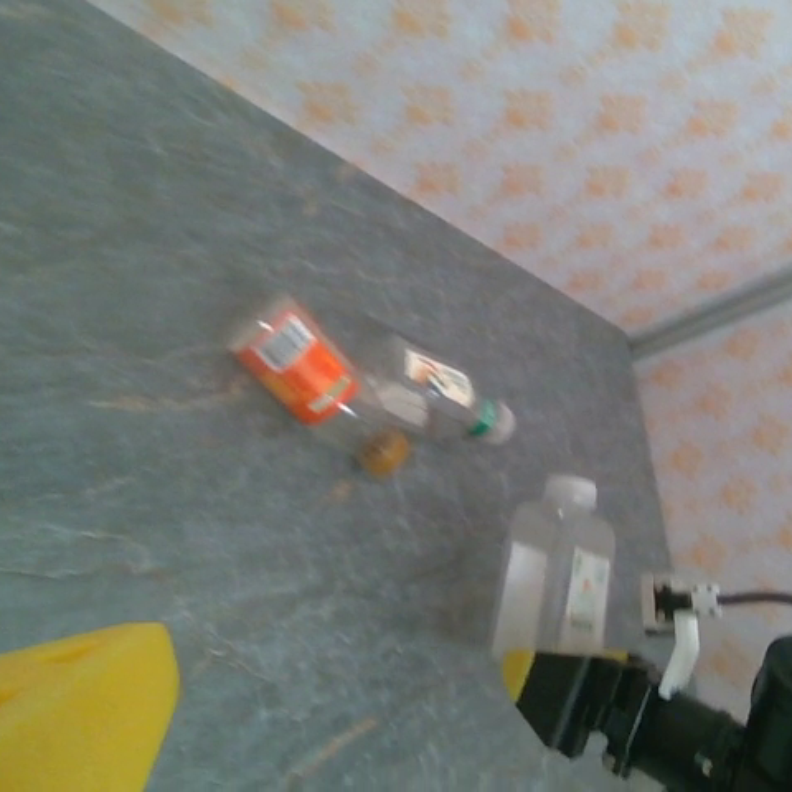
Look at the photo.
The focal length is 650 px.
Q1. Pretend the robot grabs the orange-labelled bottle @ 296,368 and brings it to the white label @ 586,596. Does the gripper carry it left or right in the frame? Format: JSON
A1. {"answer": "right"}

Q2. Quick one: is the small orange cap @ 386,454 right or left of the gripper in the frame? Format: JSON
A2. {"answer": "left"}

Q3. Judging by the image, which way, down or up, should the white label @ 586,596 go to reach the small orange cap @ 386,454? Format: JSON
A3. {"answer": "up"}

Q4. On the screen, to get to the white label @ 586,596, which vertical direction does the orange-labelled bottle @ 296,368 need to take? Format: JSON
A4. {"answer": "down"}

